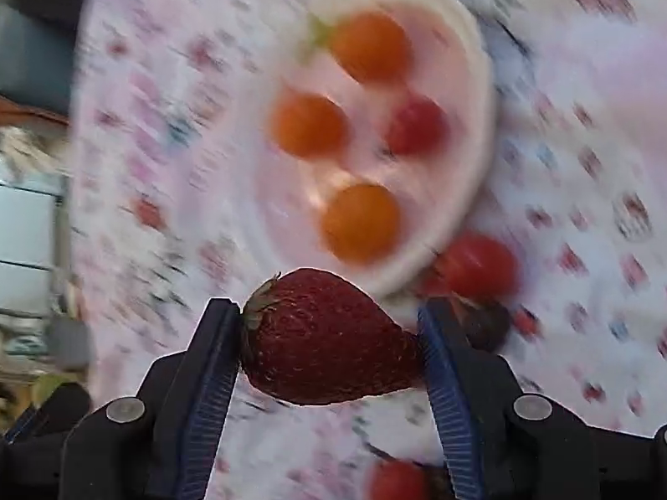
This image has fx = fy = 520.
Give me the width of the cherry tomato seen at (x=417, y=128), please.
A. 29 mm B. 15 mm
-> A
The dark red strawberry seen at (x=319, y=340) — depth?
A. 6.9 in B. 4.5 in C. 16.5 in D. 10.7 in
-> B
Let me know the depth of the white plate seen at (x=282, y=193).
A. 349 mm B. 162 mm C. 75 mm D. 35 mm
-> A
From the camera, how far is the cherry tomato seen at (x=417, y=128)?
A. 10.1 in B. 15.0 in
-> A
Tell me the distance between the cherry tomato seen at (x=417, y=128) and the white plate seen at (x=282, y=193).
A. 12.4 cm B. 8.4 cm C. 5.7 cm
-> A
